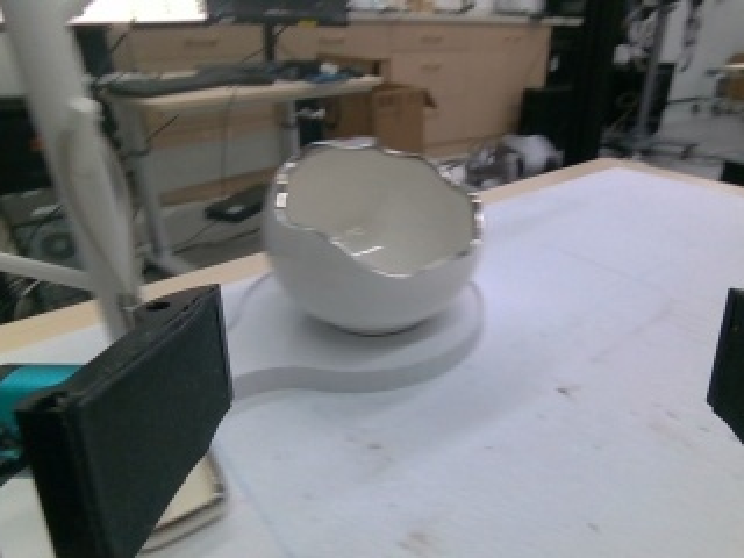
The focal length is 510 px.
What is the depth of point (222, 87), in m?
1.518
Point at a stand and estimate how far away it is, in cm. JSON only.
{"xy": [77, 163], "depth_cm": 19.7}
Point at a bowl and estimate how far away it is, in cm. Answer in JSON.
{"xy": [373, 249], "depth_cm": 35.7}
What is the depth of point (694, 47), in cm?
388.9
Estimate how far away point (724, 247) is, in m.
0.503
